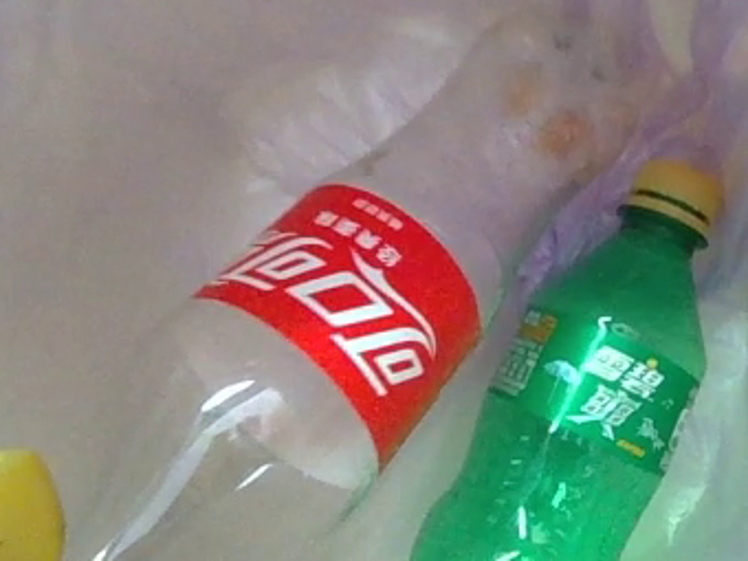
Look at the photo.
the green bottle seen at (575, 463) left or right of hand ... right
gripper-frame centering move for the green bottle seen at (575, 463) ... right 2.7 cm, down 11.8 cm
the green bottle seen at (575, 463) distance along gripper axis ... 12.6 cm
